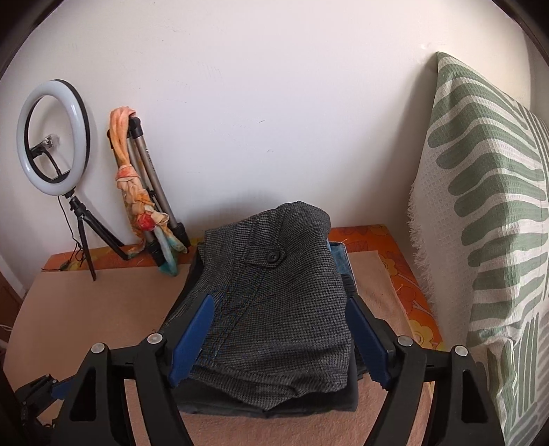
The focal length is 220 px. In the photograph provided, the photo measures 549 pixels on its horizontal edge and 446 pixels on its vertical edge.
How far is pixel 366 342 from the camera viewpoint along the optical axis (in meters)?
0.075

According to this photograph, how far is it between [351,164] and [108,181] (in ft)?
1.691

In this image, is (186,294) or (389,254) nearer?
(186,294)

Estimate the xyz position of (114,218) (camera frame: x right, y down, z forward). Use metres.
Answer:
(-0.401, -0.019, 0.430)

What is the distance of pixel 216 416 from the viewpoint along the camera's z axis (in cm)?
18.0

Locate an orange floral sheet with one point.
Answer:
[380, 247]

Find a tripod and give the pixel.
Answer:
(78, 208)

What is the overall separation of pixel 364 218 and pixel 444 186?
204 mm

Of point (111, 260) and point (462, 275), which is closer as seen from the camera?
point (462, 275)

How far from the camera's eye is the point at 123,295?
0.341m

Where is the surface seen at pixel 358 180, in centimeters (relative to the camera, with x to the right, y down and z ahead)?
(16.6, -8.6, 39.7)

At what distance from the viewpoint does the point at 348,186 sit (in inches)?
16.02

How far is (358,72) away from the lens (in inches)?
10.74

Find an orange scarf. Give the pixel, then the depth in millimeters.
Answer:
(143, 202), 301 millimeters

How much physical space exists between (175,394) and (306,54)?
491mm

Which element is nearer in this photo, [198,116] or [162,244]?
[198,116]

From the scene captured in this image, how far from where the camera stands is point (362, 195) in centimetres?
41.9

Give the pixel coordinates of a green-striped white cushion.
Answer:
(496, 241)

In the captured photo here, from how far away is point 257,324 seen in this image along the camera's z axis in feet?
0.644

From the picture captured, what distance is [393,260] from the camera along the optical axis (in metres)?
0.372

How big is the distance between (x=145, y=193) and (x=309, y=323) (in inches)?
11.97
